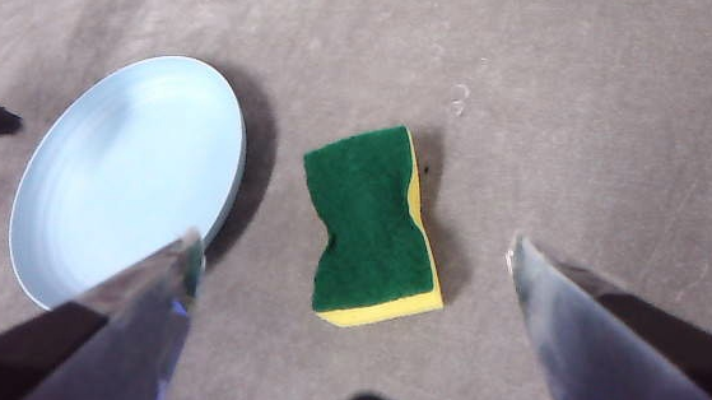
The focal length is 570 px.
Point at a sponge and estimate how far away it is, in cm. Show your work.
Location: (368, 223)
Opposite edges: (347, 138), (381, 320)
Span in pixels = sqrt((381 - 347)^2 + (320 - 138)^2) = 185 px
Actual span: about 10.3 cm
Distance = focal length * actual span / span in pixels = 570 * 10.3 / 185 = 31.7 cm
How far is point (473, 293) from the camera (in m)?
0.304
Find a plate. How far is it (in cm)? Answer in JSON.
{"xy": [119, 176], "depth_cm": 43.5}
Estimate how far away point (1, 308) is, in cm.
42.9
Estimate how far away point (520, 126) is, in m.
0.338
